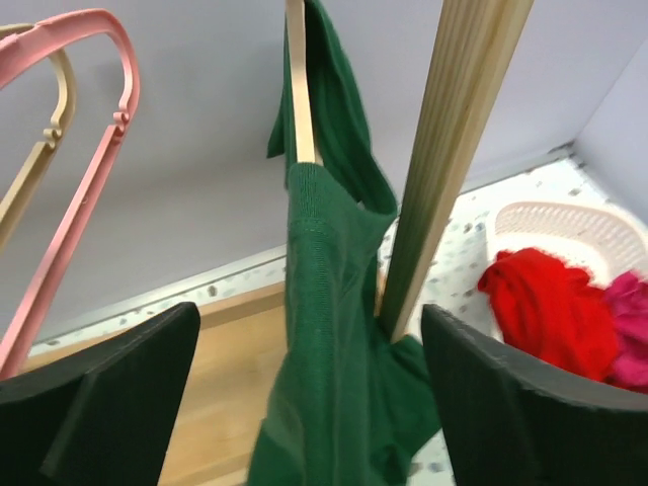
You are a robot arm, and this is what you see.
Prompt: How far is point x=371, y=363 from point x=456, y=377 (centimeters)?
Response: 39.6 cm

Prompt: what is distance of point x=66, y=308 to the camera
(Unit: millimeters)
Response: 618 mm

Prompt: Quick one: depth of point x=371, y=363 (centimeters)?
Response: 48.9 cm

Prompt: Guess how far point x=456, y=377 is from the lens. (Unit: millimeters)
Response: 110 mm

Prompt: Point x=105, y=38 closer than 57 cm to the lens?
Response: Yes

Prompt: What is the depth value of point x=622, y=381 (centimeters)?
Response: 47.7 cm

